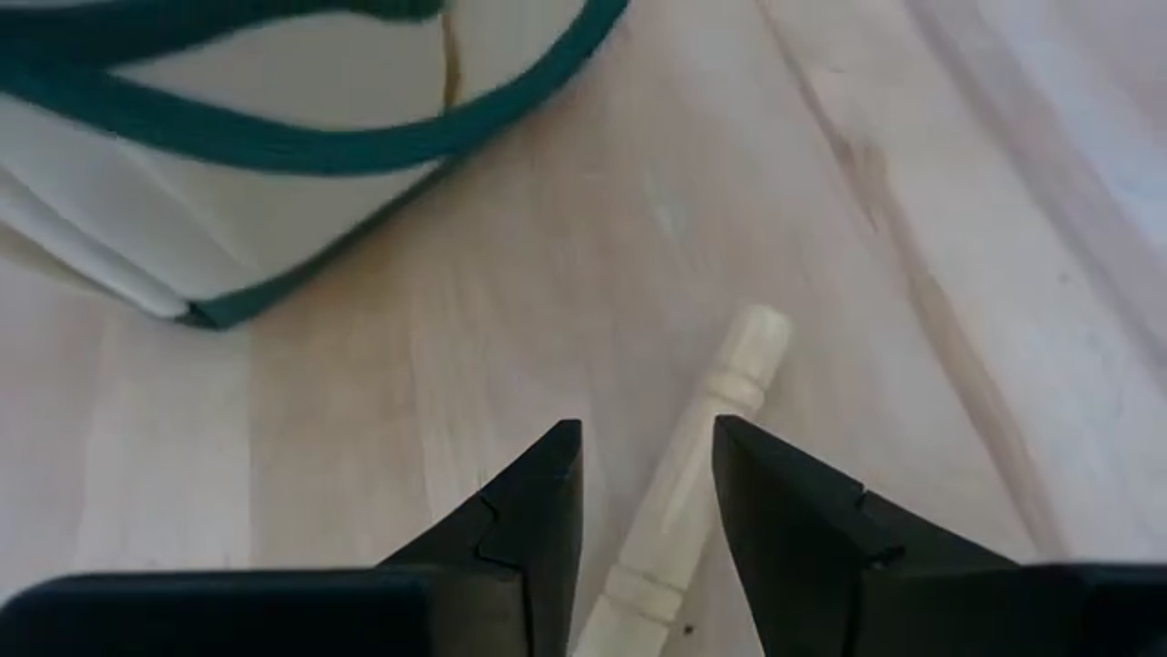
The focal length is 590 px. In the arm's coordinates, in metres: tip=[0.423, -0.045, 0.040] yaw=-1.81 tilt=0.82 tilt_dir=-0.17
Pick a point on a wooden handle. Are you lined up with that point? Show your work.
Wooden handle: at (650, 575)
Spot straight below the gripper: (642, 485)
Offset right in the picture ~ 0.001 m
Offset up in the picture ~ -0.020 m
Picture right, in the arm's axes = (cos(yaw), sin(yaw)) = (cos(-1.81), sin(-1.81)) = (-0.237, -0.972)
Picture up, in the arm's axes = (-sin(yaw), cos(yaw)) = (0.972, -0.237)
Move = offset right * picture right + offset up * picture up = 0.001 * (-0.237, -0.972) + (-0.020) * (0.972, -0.237) = (-0.020, 0.004) m
Target = tip + move = (0.423, -0.045) + (-0.020, 0.004) = (0.403, -0.041) m
Length of the move = sqrt((-0.020)**2 + 0.004**2) = 0.02040 m
Lined up (within 0.02 m)? 0.02040 >= 0.02, so no
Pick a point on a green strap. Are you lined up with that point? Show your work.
Green strap: at (59, 53)
Spot straight below the gripper: (642, 485)
Offset right in the picture ~ -0.092 m
Offset up in the picture ~ 0.051 m
Picture right, in the arm's axes = (cos(yaw), sin(yaw)) = (cos(-1.81), sin(-1.81)) = (-0.237, -0.972)
Picture up, in the arm's axes = (-sin(yaw), cos(yaw)) = (0.972, -0.237)
Move = offset right * picture right + offset up * picture up = -0.092 * (-0.237, -0.972) + 0.051 * (0.972, -0.237) = (0.071, 0.077) m
Target = tip + move = (0.423, -0.045) + (0.071, 0.077) = (0.494, 0.032) m
Length of the move = sqrt(0.071**2 + 0.077**2) = 0.105 m
Lined up (within 0.02 m)? 0.105 >= 0.02, so no
